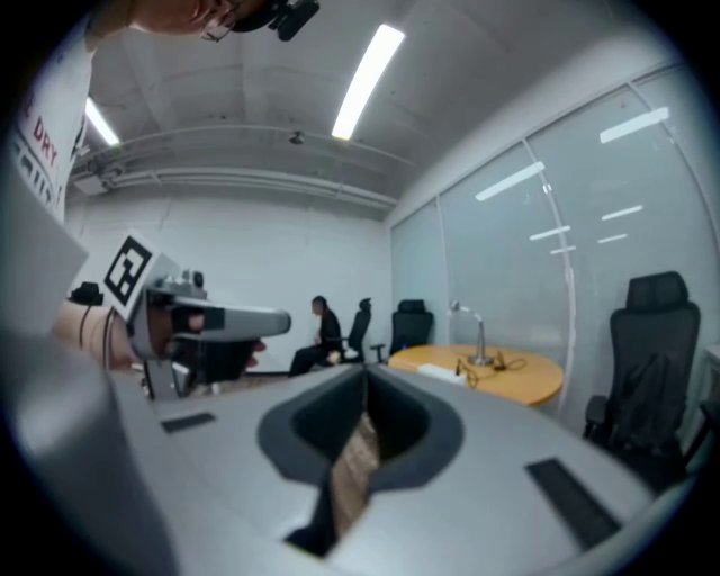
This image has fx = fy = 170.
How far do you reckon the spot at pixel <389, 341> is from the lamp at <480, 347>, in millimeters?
2064 mm.
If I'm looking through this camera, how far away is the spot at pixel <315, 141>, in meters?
2.118 m.
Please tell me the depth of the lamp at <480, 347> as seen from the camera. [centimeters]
82.4 cm.
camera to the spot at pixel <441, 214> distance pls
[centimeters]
177.3 cm.
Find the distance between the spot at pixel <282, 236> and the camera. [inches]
97.1 in.
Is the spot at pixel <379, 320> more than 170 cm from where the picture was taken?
Yes.
